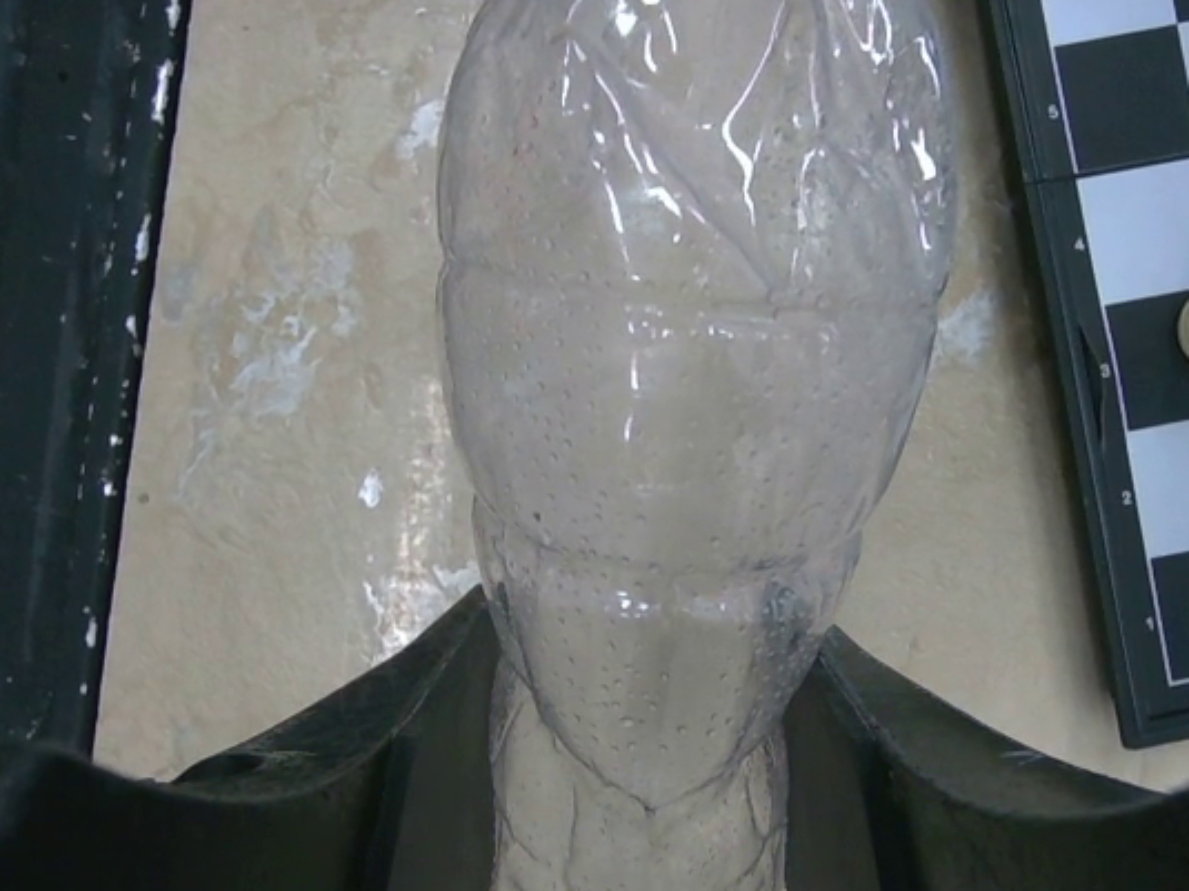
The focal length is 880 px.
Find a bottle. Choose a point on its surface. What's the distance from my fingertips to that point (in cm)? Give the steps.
Where the fingertips would meet: pixel (638, 603), depth ~ 14.9 cm
Bottle: pixel (696, 205), depth ~ 7.6 cm
Forward = object depth - fingertip depth = 7.6 - 14.9 = -7.3 cm
Right of the fingertips ~ 0.6 cm
Down from the fingertips ~ -4.3 cm
Distance = sqrt(forward**2 + right**2 + down**2) = sqrt((-7.3)**2 + 0.6**2 + (-4.3)**2) = 8.5 cm
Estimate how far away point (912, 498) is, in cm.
25.8
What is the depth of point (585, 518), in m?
0.08
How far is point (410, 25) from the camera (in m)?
0.25
